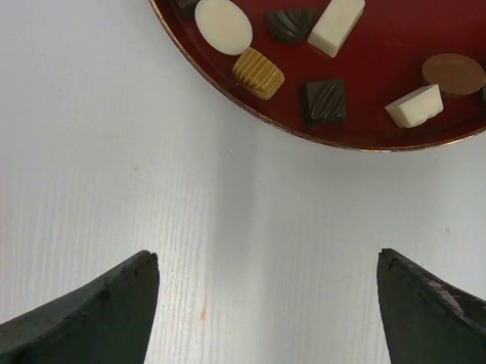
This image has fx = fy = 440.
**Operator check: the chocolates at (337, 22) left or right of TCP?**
right

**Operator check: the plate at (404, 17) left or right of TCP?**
right

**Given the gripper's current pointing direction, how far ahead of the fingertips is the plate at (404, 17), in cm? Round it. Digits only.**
19

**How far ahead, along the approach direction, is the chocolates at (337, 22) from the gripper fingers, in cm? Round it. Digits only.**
17

